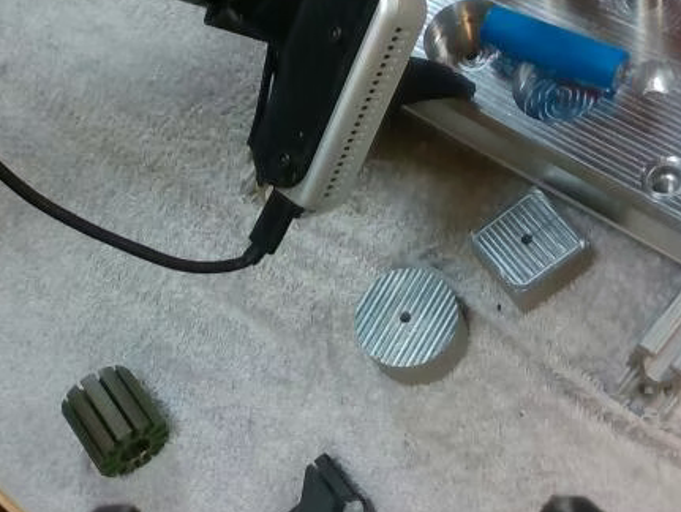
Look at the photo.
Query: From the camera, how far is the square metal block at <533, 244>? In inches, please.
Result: about 17.6 inches
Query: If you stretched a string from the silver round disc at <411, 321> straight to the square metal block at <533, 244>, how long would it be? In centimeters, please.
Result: about 6.6 centimeters
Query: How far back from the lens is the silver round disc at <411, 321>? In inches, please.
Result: about 17.7 inches
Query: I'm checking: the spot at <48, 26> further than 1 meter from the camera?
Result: no
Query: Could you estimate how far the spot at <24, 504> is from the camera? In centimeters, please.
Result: about 49.9 centimeters
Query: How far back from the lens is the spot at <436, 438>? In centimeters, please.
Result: about 45.2 centimeters
